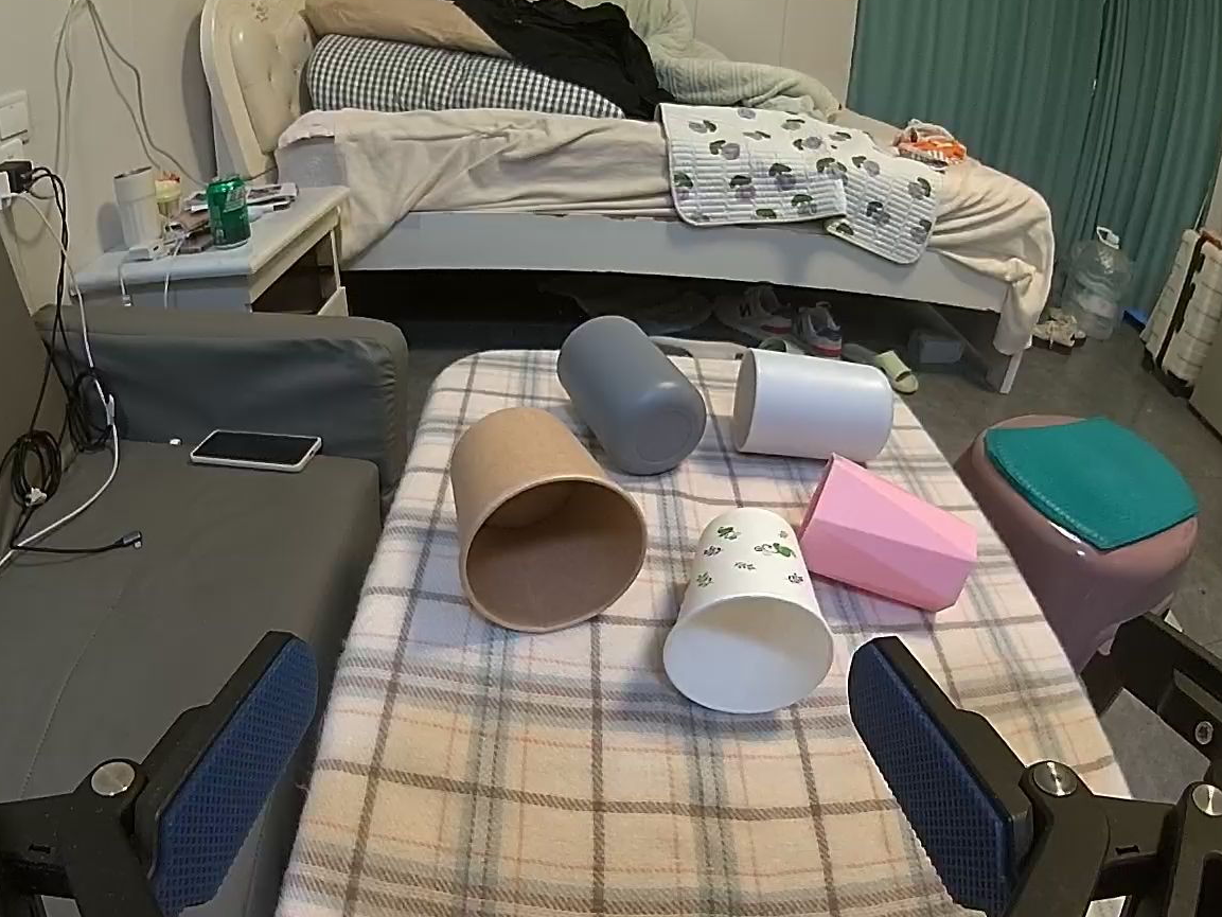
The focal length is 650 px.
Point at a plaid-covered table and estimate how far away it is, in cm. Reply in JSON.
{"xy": [604, 842], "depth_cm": 22.6}
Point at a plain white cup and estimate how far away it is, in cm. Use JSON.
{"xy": [810, 405], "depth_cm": 41.0}
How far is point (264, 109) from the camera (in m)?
1.243
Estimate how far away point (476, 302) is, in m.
1.849
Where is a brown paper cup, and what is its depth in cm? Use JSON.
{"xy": [546, 534], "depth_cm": 36.6}
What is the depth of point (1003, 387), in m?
1.628
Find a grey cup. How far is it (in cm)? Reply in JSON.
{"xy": [630, 397], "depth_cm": 39.3}
